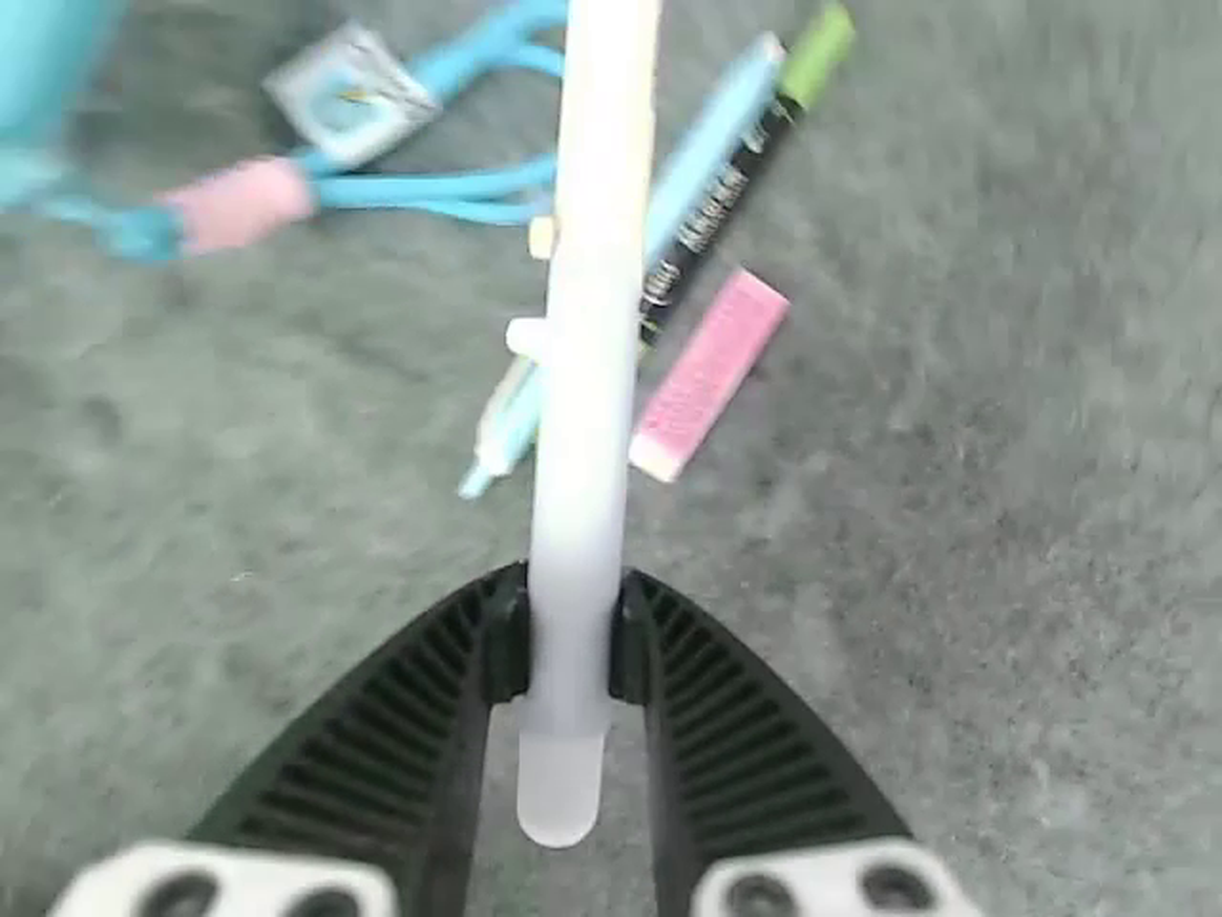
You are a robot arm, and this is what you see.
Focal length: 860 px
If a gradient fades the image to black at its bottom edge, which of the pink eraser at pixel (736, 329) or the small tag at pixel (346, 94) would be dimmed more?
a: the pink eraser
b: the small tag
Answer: a
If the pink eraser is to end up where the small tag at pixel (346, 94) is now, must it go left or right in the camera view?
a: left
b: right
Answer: a
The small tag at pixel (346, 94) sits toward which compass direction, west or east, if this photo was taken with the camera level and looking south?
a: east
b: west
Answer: a
